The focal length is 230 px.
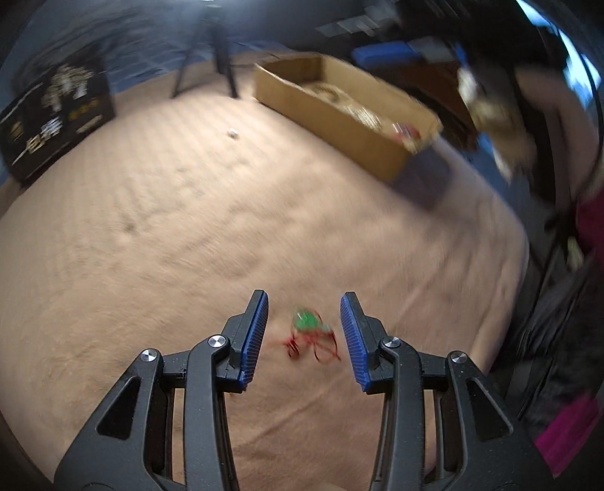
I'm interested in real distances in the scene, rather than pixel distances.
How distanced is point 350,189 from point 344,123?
77 millimetres

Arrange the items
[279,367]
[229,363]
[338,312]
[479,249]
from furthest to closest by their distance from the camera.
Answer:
[479,249] > [338,312] > [279,367] > [229,363]

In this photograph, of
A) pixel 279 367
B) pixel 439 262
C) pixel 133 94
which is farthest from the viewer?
pixel 133 94

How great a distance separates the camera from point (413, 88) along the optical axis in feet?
4.165

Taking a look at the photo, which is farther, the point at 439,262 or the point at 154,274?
the point at 439,262

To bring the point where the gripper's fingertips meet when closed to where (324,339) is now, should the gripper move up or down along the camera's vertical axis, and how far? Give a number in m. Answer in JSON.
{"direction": "down", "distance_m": 0.044}

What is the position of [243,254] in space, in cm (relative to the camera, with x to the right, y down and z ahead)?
(-5.0, 1.3, 19.2)

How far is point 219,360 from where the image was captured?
0.070 metres

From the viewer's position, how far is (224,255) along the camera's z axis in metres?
0.188

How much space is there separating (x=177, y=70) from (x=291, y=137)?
0.371 meters

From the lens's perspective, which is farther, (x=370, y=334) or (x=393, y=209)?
(x=393, y=209)

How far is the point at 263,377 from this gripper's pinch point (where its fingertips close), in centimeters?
7.5

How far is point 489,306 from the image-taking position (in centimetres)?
21.2

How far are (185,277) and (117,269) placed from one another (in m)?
0.073

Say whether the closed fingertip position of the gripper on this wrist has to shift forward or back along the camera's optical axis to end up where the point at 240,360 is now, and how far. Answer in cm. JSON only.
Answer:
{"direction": "back", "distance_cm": 6.0}

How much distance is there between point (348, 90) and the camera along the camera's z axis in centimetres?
36.2

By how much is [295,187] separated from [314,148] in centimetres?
7.2

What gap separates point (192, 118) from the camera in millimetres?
278

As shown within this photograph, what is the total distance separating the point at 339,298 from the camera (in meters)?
0.189

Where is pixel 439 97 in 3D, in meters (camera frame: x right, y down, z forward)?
(0.938, -0.966, 1.173)

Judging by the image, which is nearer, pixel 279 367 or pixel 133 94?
pixel 279 367

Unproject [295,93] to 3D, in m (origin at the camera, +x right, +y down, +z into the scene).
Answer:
(-0.009, -0.180, 0.250)

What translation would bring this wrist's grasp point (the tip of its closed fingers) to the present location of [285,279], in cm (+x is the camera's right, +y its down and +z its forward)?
(-1.4, -0.1, 5.8)

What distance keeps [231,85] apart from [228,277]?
31.8 centimetres

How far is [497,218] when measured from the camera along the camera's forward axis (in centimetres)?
30.1

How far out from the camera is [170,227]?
0.627 feet

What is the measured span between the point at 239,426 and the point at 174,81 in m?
0.543
